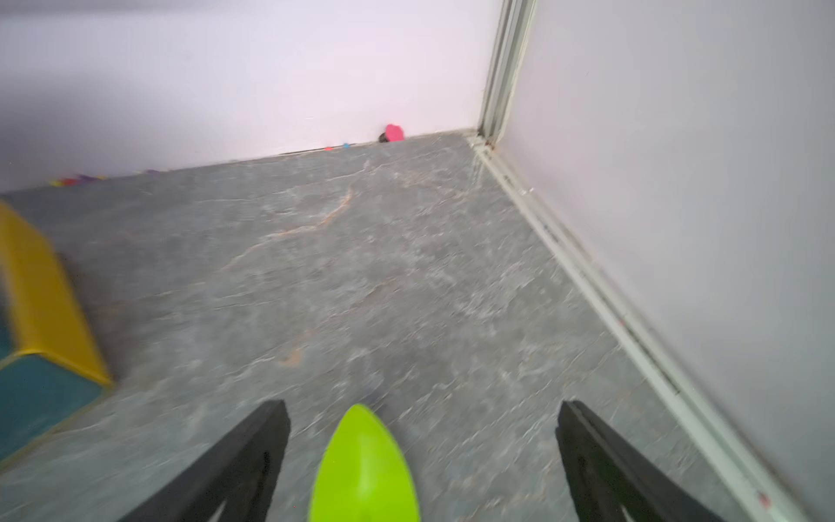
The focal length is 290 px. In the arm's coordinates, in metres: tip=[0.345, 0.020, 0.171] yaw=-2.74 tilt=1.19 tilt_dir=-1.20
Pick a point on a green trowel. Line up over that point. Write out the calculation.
Green trowel: pixel (363, 490)
Spot straight below the gripper: (405, 480)
Offset right in the picture ≈ -0.028 m
Offset up in the picture ≈ -0.005 m
Picture right, in the arm's axes = (cos(yaw), sin(yaw)) = (cos(-2.74), sin(-2.74)) = (-0.920, -0.391)
Picture up, in the arm's axes = (-sin(yaw), cos(yaw)) = (0.391, -0.920)
Move = offset right · picture right + offset up · picture up = -0.028 · (-0.920, -0.391) + (-0.005) · (0.391, -0.920) = (0.024, 0.016) m
Target = tip + move = (0.345, 0.020) + (0.024, 0.016) = (0.369, 0.036) m
Distance to move = √(0.024² + 0.016²) = 0.029 m
Lined up before moving (within 0.02 m)? 0.029 ≥ 0.02, so no
